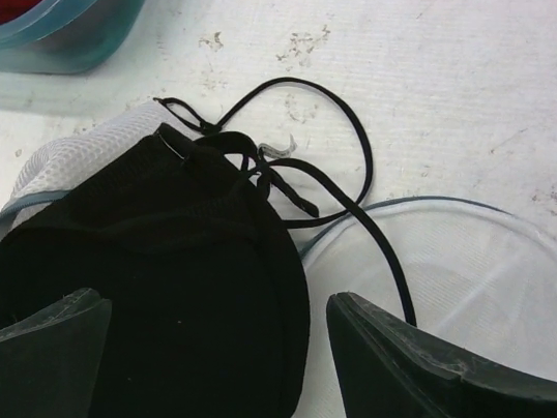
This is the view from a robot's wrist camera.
Input: Quick one: lateral offset from the jaws to the blue plastic bin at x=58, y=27? Round it.
Output: 0.10 m to the left
Input: Tell me whether the bag at x=165, y=234 sits left of the fingers. Answer yes or no.
Output: yes
Input: Tell me how far into the scene the bag at x=165, y=234 sits, measured from the camera. Round it.
Output: 0.20 m
Input: what depth is the blue plastic bin at
Round it.
Output: 0.28 m
